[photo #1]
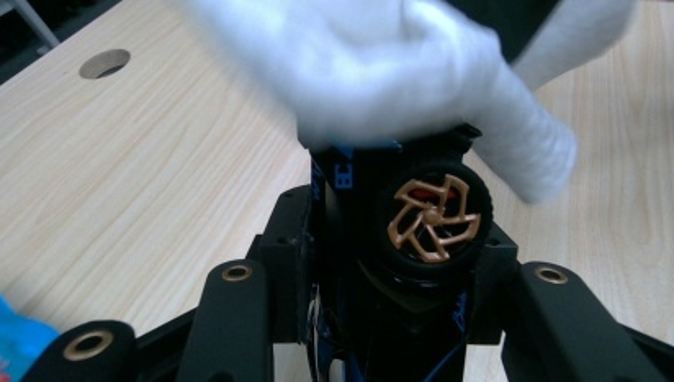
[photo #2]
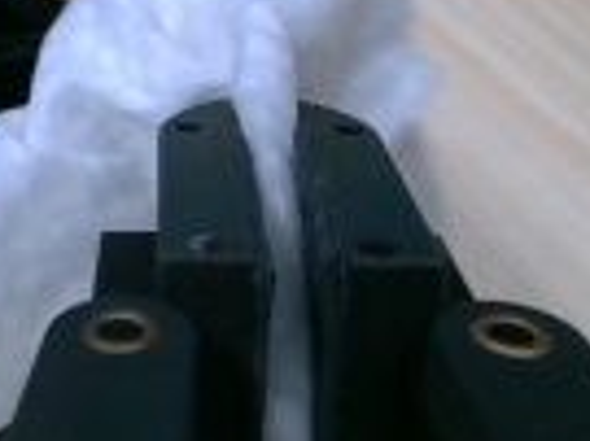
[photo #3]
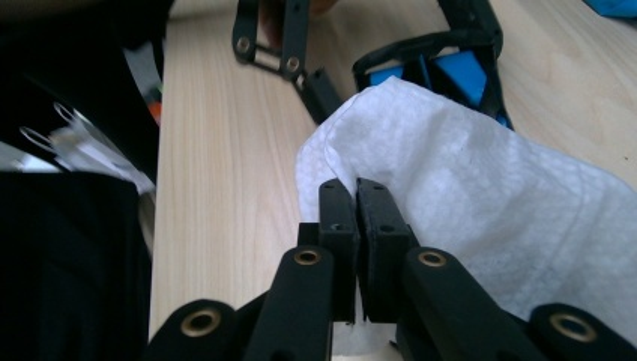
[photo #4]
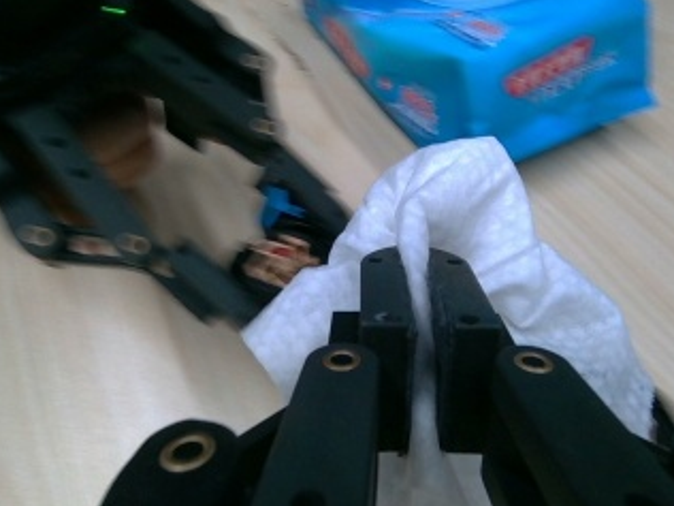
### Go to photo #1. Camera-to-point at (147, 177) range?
250 mm.

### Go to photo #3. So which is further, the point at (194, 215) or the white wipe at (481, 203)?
The point at (194, 215).

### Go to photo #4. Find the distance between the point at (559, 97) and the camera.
211 mm.

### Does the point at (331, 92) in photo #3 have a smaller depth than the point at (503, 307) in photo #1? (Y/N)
N.

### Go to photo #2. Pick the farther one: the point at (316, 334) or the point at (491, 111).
The point at (491, 111).

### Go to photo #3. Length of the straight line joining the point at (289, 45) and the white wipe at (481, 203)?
99 mm.

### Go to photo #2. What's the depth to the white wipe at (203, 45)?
98 mm.

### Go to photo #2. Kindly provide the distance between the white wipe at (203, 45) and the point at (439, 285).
39 mm.

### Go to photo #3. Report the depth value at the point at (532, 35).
189 mm.

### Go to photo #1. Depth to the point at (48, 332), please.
166 mm.

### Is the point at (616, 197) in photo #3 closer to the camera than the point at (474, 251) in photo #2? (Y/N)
Y.

